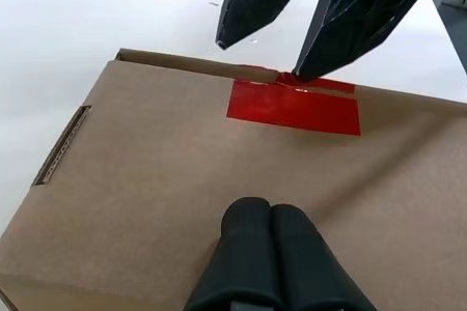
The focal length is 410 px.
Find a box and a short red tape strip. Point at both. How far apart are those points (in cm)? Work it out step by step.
Box: at (418, 199), depth ≈ 11.8 cm
Short red tape strip: at (277, 104), depth ≈ 14.2 cm
Difference in the image plane ≈ 5.1 cm
Depth difference = 14.2 - 11.8 = 2.4 cm
Straight-line distance = sqrt(difference in the image plane^2 + depth difference^2) = sqrt(5.1^2 + 2.4^2) = 5.6 cm
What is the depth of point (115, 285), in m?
0.093
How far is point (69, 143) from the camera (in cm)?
12.2
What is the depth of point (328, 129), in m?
0.136
